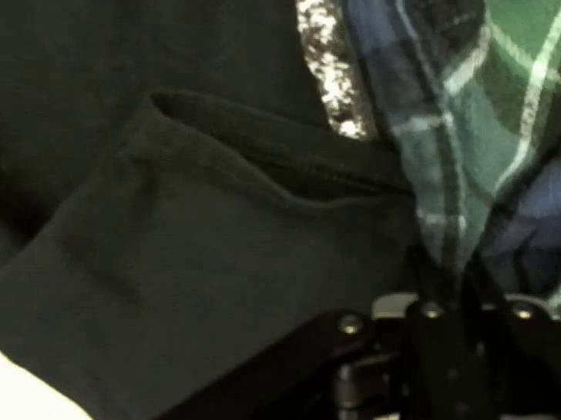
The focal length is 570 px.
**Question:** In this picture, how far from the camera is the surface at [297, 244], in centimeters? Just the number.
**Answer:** 19.8

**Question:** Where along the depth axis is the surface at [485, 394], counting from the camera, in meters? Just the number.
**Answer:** 0.088

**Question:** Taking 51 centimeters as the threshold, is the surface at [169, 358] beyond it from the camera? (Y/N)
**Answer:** N

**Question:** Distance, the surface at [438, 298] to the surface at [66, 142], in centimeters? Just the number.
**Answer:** 13.6

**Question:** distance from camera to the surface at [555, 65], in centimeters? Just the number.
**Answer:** 14.2

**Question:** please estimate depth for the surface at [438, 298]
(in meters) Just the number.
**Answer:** 0.131

